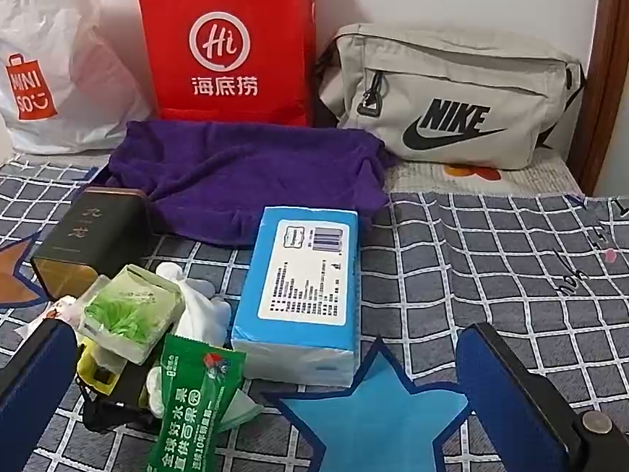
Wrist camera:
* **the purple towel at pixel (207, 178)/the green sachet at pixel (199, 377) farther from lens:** the purple towel
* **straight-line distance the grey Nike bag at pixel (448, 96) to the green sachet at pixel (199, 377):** 18 in
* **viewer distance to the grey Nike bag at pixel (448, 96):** 21 in
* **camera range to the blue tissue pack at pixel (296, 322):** 12 in
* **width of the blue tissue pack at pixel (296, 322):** 4 in
